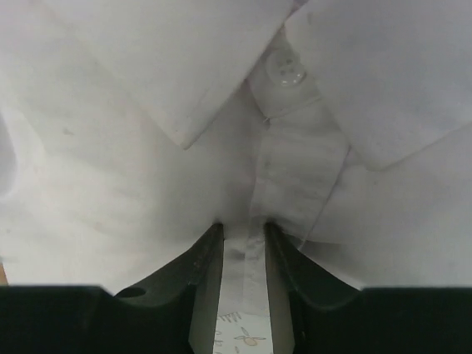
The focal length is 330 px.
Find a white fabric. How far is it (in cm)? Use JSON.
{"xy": [409, 62], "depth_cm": 9.0}
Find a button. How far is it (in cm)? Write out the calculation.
Location: (285, 72)
Endpoints: (273, 52), (295, 85)
Apparent size = √((295 - 273)² + (85 - 52)²) = 40 px
Actual size ≈ 1.2 cm
Depth = focal length × actual size / apparent size = 330 × 1.2 / 40 = 9.9 cm
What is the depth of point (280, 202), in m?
0.134
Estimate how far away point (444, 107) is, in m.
0.096
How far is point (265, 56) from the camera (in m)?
0.104
